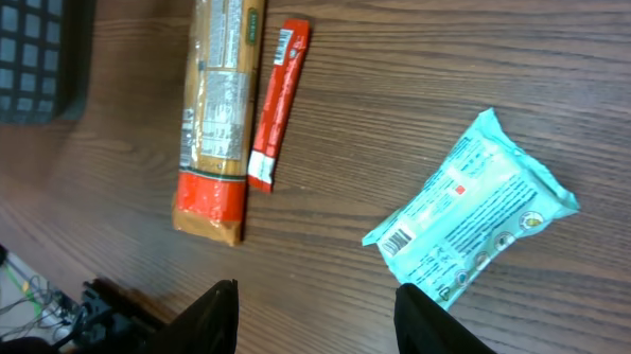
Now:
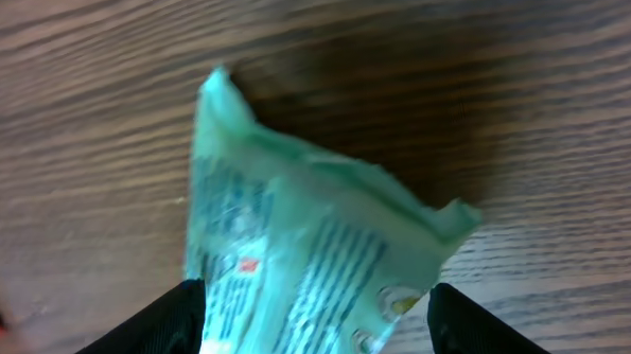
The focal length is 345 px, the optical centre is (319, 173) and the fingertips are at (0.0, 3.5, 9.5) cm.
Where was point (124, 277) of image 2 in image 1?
[365, 186]
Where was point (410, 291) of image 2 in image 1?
[539, 217]
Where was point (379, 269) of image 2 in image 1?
[528, 203]
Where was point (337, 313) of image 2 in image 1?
[492, 225]
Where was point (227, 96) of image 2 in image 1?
[490, 120]
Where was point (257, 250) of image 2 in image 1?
[468, 182]
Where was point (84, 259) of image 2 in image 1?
[350, 168]
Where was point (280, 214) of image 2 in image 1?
[489, 170]
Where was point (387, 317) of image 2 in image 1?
[523, 225]
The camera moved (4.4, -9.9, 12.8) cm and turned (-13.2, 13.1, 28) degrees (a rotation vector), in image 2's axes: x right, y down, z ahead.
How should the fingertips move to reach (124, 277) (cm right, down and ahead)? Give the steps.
Same point in image 1: (365, 186)
Lens distortion: small
Without the rotation = (365, 186) rotated by (13.2, -13.1, -28) degrees = (270, 104)
Parallax in y = 104 - 277 = -173 px
Pixels from centre = 104 - 173 = -69 px
Depth = (focal length * move down - pixels from centre * move ahead) / parallax = (345 * (-9.9) - (-69) * 12.8) / (-173) = (-3415.5 - (-883.2)) / (-173) = -2532.3 / (-173) = 14.6 cm
Right of the camera = (x - centre x) * depth / focal length = (124 - 319) * 14.6 / 345 = -8.3 cm
Down from the camera = (y - centre y) * depth / focal length = (277 - 173) * 14.6 / 345 = 4.4 cm
Offset = (right, down, depth) - fingertips = (-8.3, 4.4, 14.6) - (0.0, 3.5, 9.5) = (-8.3, 0.9, 5.1) cm
Would the fingertips close on that exact spot? no
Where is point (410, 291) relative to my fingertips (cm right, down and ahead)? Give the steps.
Same point in image 1: (539, 217)
Lens distortion: small
Without the rotation = (539, 217) rotated by (13.2, -13.1, -28) degrees = (425, 57)
Parallax in y = 57 - 291 = -234 px
Pixels from centre = 57 - 173 = -116 px
Depth = (focal length * move down - pixels from centre * move ahead) / parallax = (345 * (-9.9) - (-116) * 12.8) / (-234) = (-3415.5 - (-1484.8)) / (-234) = -1930.7 / (-234) = 8.3 cm
Right of the camera = (x - centre x) * depth / focal length = (410 - 319) * 8.3 / 345 = 2.2 cm
Down from the camera = (y - centre y) * depth / focal length = (291 - 173) * 8.3 / 345 = 2.8 cm
Offset = (right, down, depth) - fingertips = (2.2, 2.8, 8.3) - (0.0, 3.5, 9.5) = (2.2, -0.7, -1.2) cm
Would the fingertips close on that exact spot? maybe
